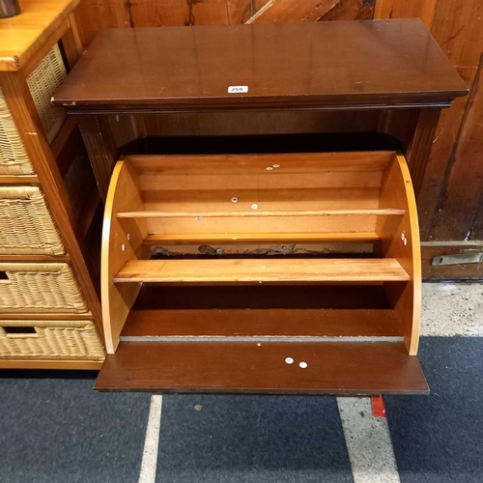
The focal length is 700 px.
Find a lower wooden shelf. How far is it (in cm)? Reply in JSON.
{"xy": [263, 370], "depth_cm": 128.5}
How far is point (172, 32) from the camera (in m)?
1.404
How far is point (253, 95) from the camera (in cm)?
119.0
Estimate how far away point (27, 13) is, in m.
1.282
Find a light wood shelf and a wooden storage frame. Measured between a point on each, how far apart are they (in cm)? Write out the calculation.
Light wood shelf: pixel (261, 272), depth ≈ 129.7 cm
Wooden storage frame: pixel (253, 224), depth ≈ 151.6 cm
Offset in the image plane ≈ 9.6 cm
Depth offset = 151.6 − 129.7 = 21.9 cm
Straight-line distance = √(offset in the image plane² + depth offset²) = √(9.6² + 21.9²) = 23.9 cm
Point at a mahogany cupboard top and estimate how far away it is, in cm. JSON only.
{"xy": [262, 69], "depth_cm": 126.3}
